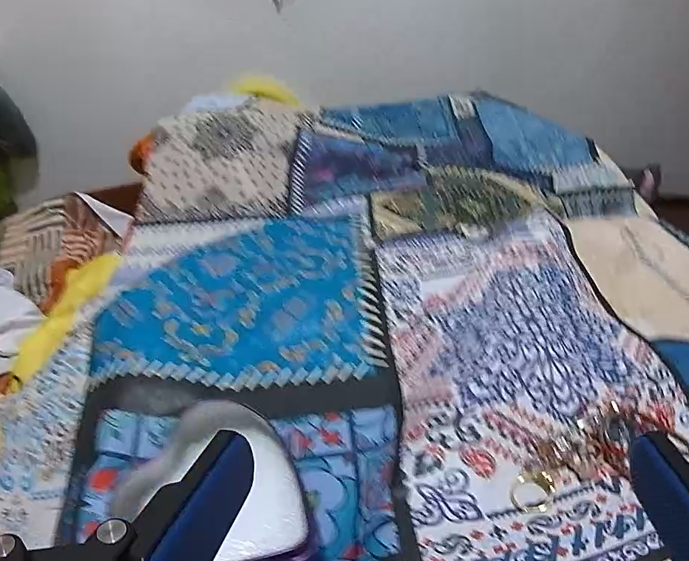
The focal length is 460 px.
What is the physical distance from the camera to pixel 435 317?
1.016ft

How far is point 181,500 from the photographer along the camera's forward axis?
0.084 m

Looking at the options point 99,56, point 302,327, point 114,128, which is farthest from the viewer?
point 114,128

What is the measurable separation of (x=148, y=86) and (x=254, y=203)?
1078mm

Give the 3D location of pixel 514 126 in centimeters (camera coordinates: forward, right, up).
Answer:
(75.9, 29.9, 28.7)

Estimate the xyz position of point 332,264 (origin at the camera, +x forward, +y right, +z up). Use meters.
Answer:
(0.378, -0.010, 0.013)

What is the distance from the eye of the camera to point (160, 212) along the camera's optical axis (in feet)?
1.956

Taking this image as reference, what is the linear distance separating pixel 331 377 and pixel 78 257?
2.627 ft

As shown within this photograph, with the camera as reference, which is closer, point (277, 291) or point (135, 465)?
point (135, 465)

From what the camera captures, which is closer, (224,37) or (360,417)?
(360,417)

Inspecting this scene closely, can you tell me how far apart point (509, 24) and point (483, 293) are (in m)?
1.428

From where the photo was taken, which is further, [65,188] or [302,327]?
[65,188]

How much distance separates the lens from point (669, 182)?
68.11 inches

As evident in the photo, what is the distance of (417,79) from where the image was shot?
1.430m

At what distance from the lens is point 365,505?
195 millimetres

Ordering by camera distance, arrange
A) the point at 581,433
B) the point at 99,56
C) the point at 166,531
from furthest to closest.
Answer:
1. the point at 99,56
2. the point at 581,433
3. the point at 166,531

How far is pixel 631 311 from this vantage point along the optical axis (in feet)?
0.904

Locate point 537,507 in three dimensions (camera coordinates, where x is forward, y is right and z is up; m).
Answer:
(0.159, 0.077, -0.094)

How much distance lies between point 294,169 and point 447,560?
587mm

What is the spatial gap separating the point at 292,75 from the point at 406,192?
1.061 meters

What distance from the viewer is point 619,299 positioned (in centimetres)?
29.1

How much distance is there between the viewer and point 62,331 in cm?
41.0

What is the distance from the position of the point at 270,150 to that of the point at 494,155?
36.4 centimetres
